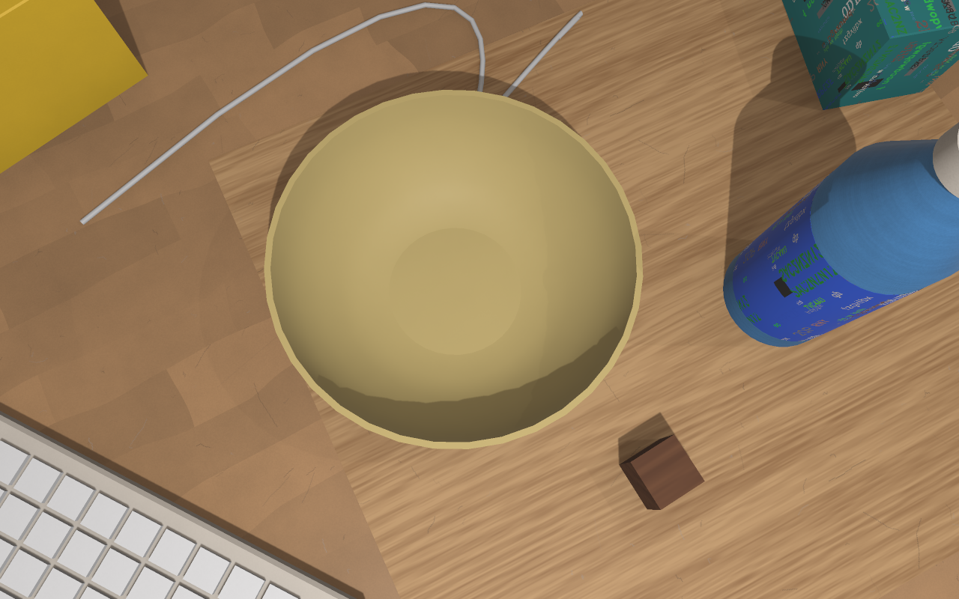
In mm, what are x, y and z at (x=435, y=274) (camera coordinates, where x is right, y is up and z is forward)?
(-24, 14, 403)

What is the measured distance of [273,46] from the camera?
44.3 centimetres

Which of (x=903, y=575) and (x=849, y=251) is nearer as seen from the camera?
(x=849, y=251)

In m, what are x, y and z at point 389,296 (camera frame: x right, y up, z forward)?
(-0.049, 0.002, 0.399)

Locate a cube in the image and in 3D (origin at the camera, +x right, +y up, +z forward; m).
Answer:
(661, 473), at (0.089, -0.085, 0.356)

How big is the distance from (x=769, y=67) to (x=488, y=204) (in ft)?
0.65

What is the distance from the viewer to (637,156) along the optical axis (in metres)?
0.43

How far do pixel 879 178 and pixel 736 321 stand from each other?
0.14 metres

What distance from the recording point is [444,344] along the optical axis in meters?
0.39

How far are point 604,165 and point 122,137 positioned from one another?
0.28 m

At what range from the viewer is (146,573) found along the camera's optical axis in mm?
346

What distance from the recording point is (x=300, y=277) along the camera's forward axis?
14.48 inches

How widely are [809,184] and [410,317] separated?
0.806 ft

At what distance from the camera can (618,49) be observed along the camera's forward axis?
449 mm

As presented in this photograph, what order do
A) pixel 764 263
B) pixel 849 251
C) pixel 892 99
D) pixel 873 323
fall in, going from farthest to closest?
pixel 892 99 → pixel 873 323 → pixel 764 263 → pixel 849 251

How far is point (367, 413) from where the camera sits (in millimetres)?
340

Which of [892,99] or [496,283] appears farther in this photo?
[892,99]

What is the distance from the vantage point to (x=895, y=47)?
1.259 ft
